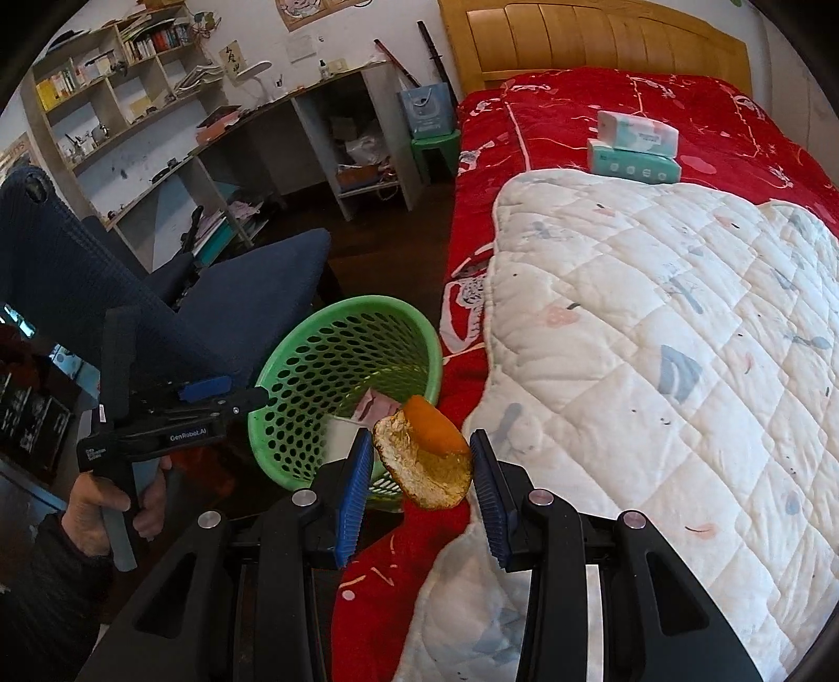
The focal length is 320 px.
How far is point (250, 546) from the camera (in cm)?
6.3
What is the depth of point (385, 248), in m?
1.33
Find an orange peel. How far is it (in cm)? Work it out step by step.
Position in the image: (422, 462)
Endpoints: (395, 480), (459, 432)
Apparent span = √((459 − 395)² + (480 − 432)²) = 80 px
True span ≈ 2.9 cm
Depth = focal length × true span ÷ apparent span = 320 × 2.9 ÷ 80 = 11.6 cm
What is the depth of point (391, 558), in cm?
24.5
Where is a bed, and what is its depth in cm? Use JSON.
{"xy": [577, 105], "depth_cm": 65.9}
